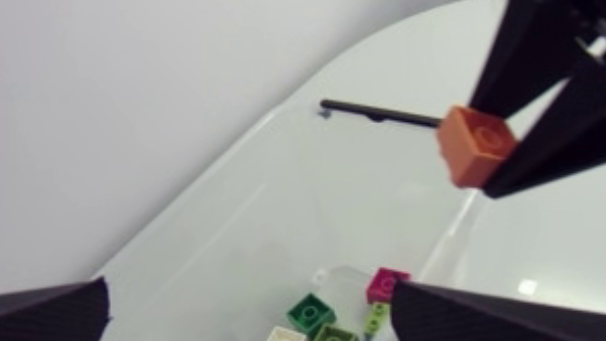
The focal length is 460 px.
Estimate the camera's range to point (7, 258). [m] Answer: 0.466 m
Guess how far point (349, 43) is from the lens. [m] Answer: 0.882 m
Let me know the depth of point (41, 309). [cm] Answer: 6.9 cm
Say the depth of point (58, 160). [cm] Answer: 49.8 cm
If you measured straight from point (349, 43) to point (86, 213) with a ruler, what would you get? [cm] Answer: 58.6 cm
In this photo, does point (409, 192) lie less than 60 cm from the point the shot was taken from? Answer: yep
